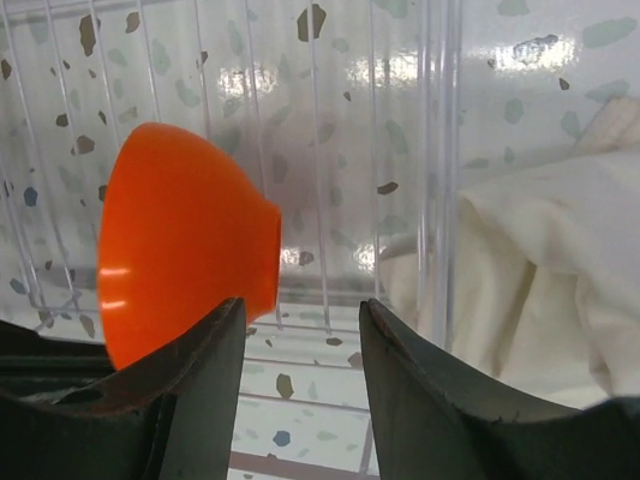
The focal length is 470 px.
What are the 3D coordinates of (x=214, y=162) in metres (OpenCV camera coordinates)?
(-0.041, -0.030, 0.184)

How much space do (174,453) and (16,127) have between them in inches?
13.05

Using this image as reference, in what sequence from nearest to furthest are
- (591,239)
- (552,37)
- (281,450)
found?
(591,239) < (552,37) < (281,450)

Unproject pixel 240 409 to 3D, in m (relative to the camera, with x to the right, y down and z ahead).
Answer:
(-0.058, 0.125, 0.342)

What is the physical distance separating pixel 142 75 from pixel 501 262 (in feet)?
0.751

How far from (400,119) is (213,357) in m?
0.187

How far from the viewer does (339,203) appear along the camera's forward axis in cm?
27.4

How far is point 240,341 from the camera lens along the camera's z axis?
0.139 metres

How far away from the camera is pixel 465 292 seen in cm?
20.6

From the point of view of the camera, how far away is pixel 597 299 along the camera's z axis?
161mm

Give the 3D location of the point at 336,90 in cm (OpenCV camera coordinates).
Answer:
(0.9, -8.0, 25.6)

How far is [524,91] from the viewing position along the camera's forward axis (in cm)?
23.2

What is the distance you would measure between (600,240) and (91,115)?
29.1 centimetres

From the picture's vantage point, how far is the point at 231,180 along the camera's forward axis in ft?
0.603

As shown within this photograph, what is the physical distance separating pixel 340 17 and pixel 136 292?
17.3cm

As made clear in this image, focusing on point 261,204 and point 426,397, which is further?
point 261,204

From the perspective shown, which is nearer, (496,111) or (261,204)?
(261,204)

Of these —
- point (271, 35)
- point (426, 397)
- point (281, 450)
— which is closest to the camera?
point (426, 397)

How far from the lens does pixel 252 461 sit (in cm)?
34.8

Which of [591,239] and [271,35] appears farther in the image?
[271,35]

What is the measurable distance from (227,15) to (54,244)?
0.211m

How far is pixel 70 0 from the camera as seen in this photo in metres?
0.281

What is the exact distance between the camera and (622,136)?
220 millimetres
